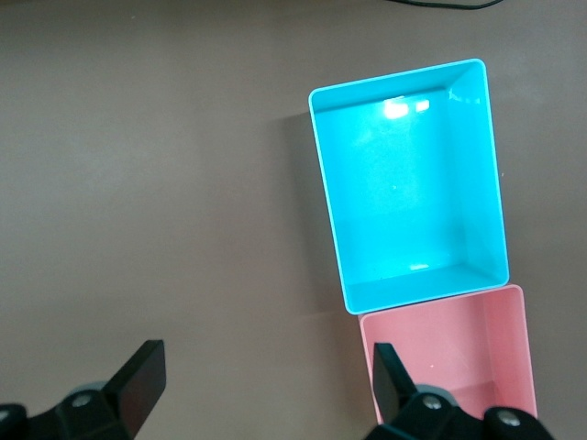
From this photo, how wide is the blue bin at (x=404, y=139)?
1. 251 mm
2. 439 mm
1
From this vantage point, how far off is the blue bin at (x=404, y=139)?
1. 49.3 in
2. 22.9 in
2
